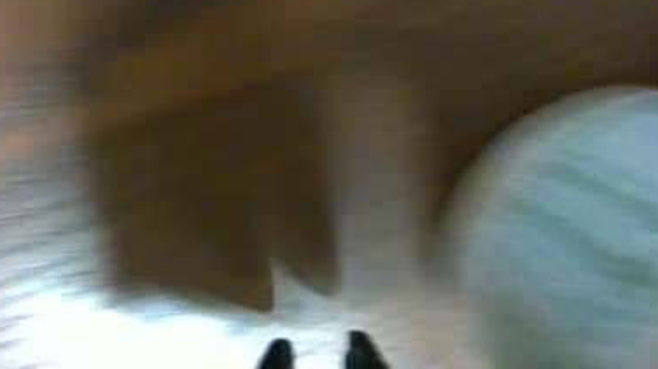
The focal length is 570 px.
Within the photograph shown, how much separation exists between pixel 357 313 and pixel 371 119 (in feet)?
0.125

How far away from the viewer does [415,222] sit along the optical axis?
10.8 centimetres

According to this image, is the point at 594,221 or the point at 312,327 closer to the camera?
the point at 594,221

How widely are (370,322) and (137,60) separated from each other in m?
0.065

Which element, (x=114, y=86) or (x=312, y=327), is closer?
(x=114, y=86)

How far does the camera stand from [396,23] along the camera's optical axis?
9.6cm

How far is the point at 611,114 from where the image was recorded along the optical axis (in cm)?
10.2

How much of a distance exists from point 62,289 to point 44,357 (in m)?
0.014

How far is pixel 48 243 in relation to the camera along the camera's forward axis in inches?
3.76

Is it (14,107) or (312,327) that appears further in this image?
(312,327)

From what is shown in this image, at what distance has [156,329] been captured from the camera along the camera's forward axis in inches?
4.09

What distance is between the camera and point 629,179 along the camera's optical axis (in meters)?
0.089

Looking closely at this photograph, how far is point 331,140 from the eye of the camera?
3.92 inches

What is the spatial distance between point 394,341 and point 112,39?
77mm

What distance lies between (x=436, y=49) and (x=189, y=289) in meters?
0.061

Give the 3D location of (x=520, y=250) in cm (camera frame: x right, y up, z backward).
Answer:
(3.2, -1.1, -9.7)

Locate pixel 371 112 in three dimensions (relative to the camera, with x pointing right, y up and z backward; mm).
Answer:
(7, 13, -100)

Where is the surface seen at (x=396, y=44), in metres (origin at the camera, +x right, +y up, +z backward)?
(0.011, 0.024, -0.097)

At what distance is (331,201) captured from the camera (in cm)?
10.3

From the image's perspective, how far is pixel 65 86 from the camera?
88mm

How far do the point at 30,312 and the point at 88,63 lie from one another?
0.045 meters
